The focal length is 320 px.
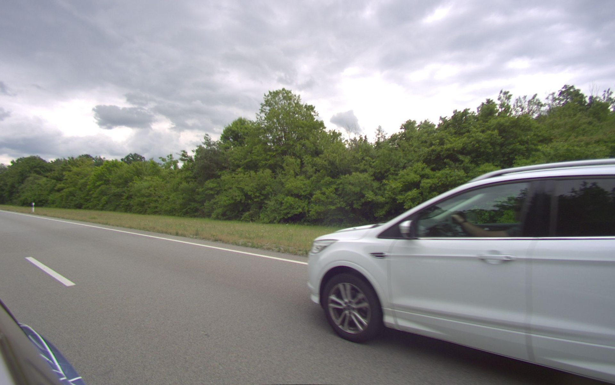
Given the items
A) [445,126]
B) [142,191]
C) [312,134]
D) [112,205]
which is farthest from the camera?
[112,205]

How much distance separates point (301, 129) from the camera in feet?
99.0

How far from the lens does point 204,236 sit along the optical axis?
11367 mm

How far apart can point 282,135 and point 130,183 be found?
87.4 feet

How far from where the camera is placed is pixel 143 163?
57695 millimetres

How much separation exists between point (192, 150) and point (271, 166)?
8410 mm

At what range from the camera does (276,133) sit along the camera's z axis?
29318mm

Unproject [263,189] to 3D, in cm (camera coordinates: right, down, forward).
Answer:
(-323, -18, 2599)

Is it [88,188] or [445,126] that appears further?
[88,188]

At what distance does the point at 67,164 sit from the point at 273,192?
70.0 m

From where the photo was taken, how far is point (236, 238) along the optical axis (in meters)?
10.9

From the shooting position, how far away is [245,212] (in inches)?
1078

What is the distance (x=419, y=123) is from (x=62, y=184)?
256 feet

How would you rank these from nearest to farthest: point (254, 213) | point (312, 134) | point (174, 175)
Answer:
point (254, 213)
point (312, 134)
point (174, 175)

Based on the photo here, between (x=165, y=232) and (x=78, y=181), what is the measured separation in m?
61.1

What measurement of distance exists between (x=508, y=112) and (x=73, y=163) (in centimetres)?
8419

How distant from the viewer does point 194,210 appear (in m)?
31.9

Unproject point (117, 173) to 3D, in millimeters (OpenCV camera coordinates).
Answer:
(-28117, -2640, 48530)

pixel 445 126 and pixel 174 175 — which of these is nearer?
pixel 445 126

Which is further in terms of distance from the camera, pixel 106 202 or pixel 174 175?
pixel 106 202

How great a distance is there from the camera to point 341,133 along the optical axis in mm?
27363

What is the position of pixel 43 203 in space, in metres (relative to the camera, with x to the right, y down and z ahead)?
(-58.38, 2.67, 71.98)

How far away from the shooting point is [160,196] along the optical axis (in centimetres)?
4039
